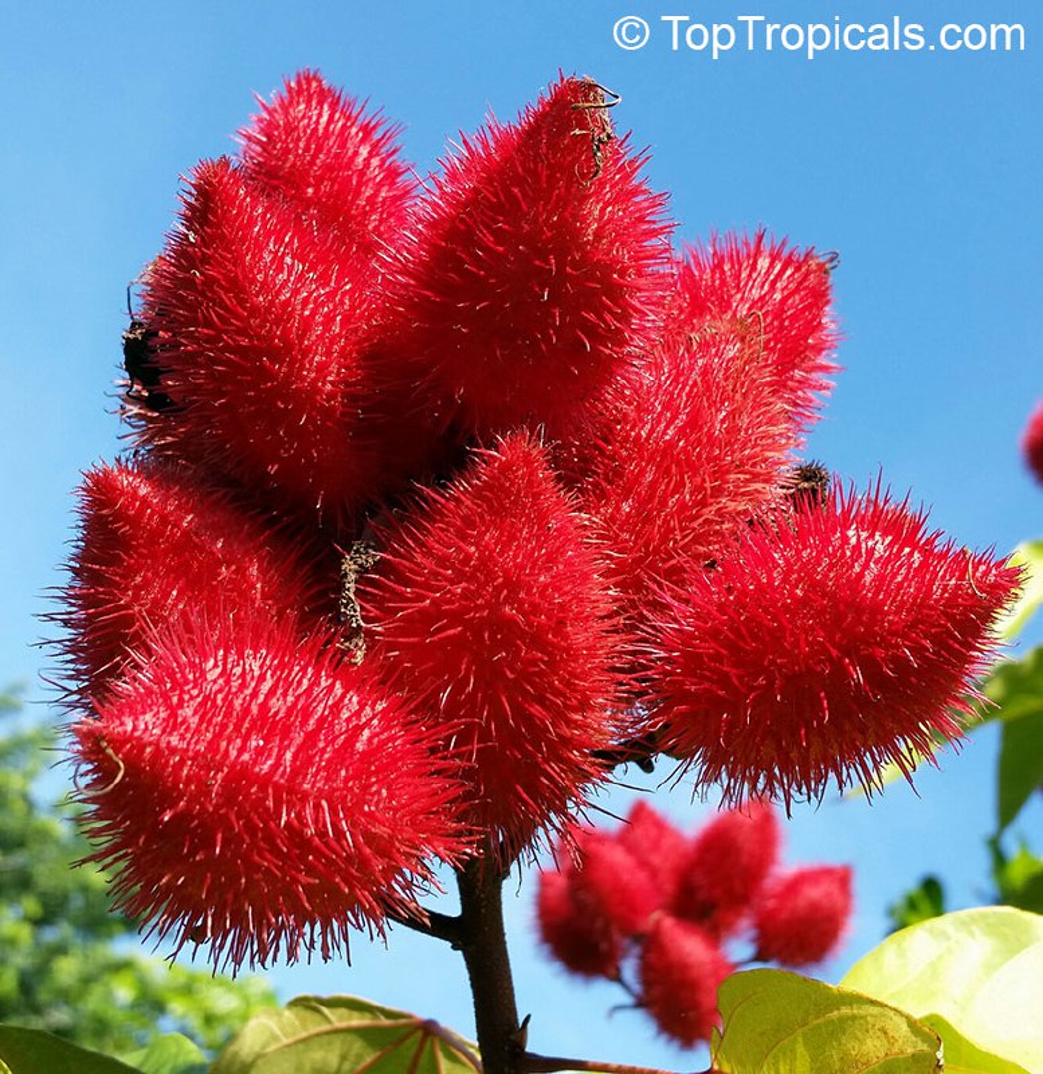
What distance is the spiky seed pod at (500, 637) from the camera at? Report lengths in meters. About 0.229m.
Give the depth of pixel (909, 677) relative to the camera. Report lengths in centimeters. About 23.3cm.
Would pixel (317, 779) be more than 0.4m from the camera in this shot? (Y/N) N.
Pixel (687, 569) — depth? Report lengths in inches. About 9.7in.
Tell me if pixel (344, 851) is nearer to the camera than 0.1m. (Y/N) N.
